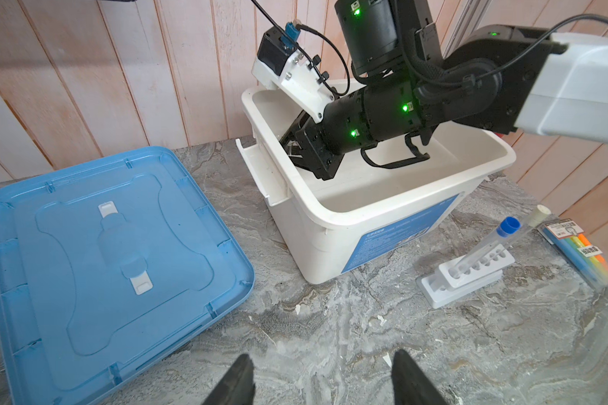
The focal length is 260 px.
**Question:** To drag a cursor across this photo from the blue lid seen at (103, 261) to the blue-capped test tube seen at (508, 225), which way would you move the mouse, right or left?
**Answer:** right

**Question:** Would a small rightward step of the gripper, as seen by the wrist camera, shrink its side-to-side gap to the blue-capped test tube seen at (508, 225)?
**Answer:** yes

